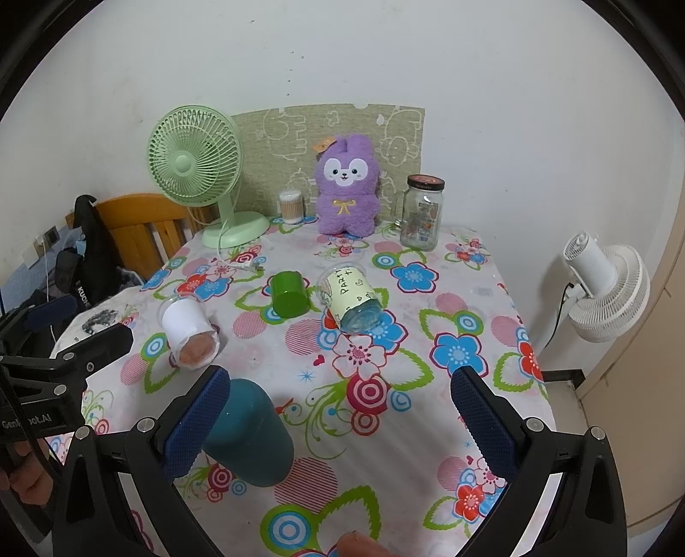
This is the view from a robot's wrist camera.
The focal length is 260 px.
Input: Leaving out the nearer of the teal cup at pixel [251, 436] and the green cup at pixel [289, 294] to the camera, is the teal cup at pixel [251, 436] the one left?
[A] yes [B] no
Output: [B] no
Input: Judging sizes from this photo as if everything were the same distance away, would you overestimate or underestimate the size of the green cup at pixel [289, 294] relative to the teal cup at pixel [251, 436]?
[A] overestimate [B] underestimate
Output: [B] underestimate
